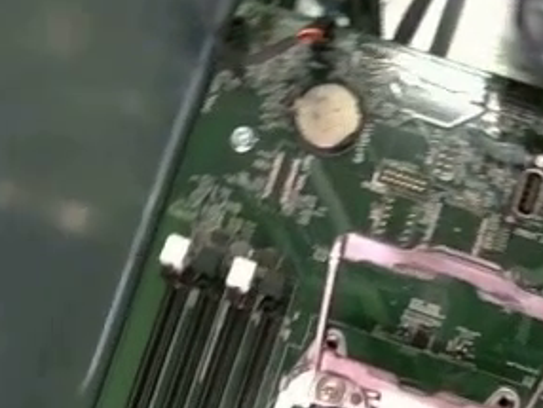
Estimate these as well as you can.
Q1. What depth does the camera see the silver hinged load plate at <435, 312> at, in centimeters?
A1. Around 22 centimeters.

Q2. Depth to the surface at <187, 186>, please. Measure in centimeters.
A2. Roughly 24 centimeters from the viewpoint.

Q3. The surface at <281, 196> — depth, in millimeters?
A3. Close to 236 millimeters.

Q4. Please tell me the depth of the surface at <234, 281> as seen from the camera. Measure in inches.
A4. It's 8 inches away.

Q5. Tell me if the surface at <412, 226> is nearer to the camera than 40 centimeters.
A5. Yes

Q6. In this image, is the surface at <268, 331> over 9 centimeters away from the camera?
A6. Yes

